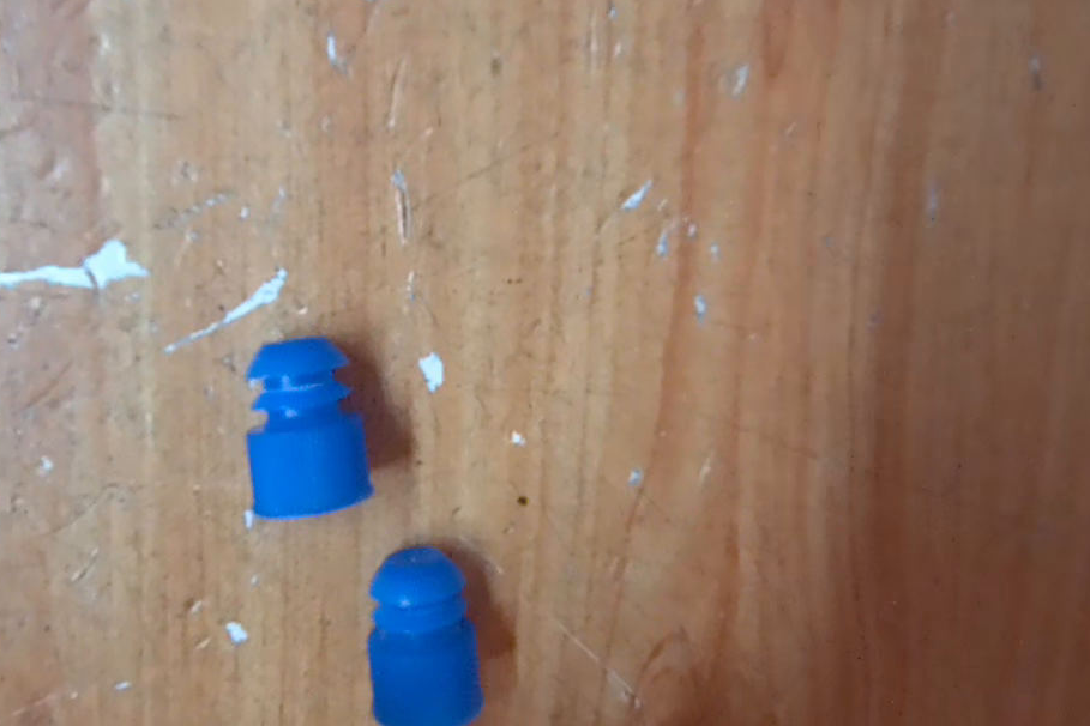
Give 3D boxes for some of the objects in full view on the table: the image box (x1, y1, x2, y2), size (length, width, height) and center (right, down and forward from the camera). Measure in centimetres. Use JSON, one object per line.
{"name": "blue plastic plug", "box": [247, 338, 373, 519], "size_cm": [2.0, 1.5, 1.6], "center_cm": [-3.3, 0.7, 10.7]}

